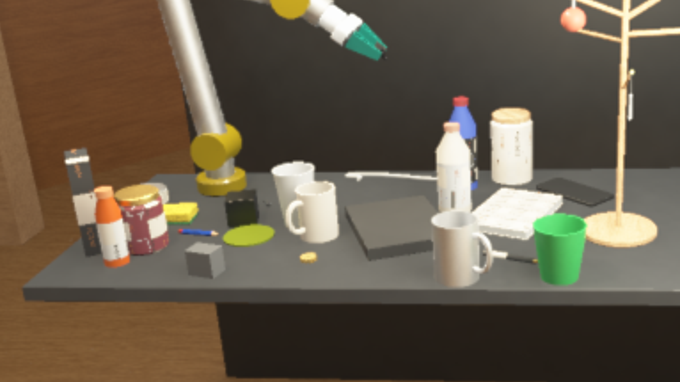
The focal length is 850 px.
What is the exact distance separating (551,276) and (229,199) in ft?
2.208

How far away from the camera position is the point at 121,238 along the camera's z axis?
62.53 inches

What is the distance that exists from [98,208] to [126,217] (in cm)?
5.9

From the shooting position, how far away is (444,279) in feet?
4.584

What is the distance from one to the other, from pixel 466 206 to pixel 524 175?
0.199m

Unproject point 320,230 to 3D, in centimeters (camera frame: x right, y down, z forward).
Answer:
(-3.5, 7.4, 160.9)

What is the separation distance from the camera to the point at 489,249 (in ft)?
4.435

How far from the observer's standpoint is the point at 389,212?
166.7 cm

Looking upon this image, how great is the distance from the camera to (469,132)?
1.768 meters

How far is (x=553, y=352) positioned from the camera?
2340 mm

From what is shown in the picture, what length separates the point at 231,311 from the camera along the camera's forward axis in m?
2.496

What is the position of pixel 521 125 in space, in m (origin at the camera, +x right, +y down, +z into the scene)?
(0.383, -0.139, 1.765)

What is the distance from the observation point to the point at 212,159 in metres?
1.881

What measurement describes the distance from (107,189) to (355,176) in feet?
1.933

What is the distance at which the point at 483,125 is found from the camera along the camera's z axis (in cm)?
214.9

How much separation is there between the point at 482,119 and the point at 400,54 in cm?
26.6

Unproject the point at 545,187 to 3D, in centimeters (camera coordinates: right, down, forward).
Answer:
(43.7, -0.8, 176.6)
